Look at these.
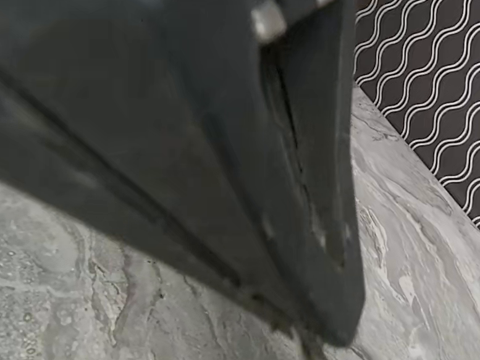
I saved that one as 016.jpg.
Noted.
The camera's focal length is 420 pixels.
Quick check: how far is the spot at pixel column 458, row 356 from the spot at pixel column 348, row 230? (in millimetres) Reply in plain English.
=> It's about 400 mm.
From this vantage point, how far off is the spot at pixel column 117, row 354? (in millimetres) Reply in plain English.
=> 303 mm.
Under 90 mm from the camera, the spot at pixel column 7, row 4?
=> yes
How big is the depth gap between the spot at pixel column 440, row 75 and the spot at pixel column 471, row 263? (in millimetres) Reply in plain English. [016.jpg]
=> That's about 131 mm.
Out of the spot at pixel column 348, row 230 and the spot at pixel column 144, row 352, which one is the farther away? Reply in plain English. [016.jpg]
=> the spot at pixel column 144, row 352
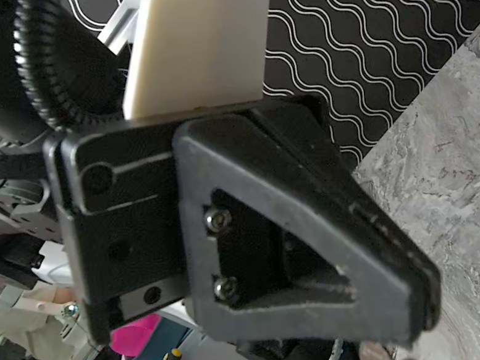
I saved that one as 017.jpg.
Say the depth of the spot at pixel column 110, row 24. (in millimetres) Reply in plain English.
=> Somewhere near 587 mm.
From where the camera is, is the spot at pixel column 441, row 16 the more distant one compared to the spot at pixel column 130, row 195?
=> yes
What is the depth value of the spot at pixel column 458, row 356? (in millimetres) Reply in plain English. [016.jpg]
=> 393 mm from the camera.
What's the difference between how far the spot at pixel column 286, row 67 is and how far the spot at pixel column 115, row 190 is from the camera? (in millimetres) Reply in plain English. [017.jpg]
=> Around 521 mm, I think.
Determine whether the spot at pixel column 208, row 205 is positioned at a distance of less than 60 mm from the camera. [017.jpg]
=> no
